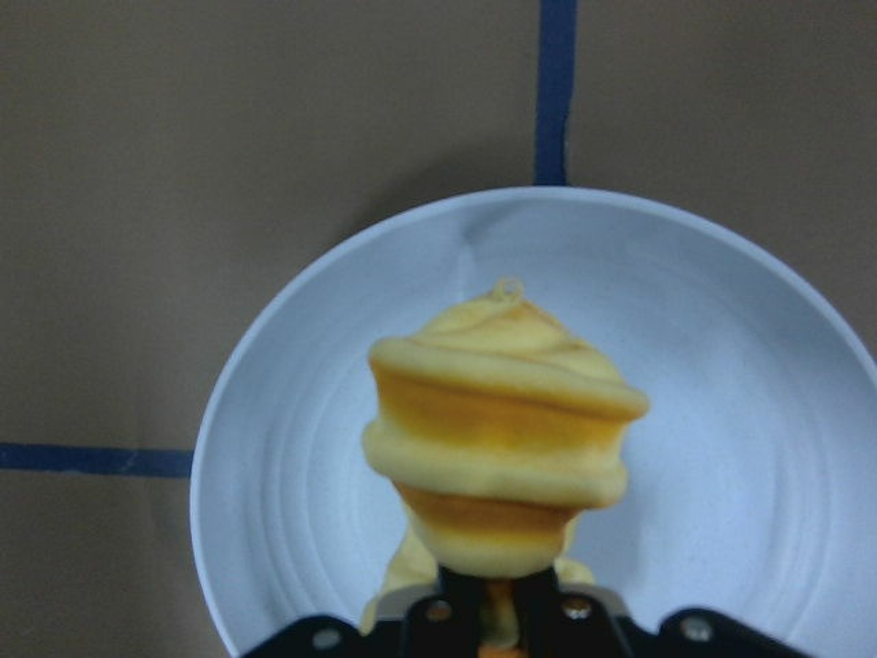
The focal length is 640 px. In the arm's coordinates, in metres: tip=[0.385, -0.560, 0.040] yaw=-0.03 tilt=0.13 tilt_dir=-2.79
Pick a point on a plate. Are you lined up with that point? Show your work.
Plate: at (744, 520)
Spot straight below the gripper: (488, 558)
Error right in the image ≈ 0.076 m
Error up in the image ≈ -0.008 m (as if seen from straight overhead; perspective puts the point's pixel above the landing spot)
Image right, in the arm's axes = (cos(yaw), sin(yaw)) = (cos(-0.03), sin(-0.03)) = (1.000, -0.030)
Image up, in the arm's axes = (-sin(yaw), cos(yaw)) = (0.030, 1.000)
Move = error right · image right + error up · image up = 0.076 · (1.000, -0.030) + (-0.008) · (0.030, 1.000) = (0.076, -0.010) m
Goal = tip + move = (0.385, -0.560) + (0.076, -0.010) = (0.461, -0.570) m
Length of the move = √(0.076² + (-0.010)²) = 0.077 m
Lined up (within 0.02 m)? 0.077 ≥ 0.02, so no
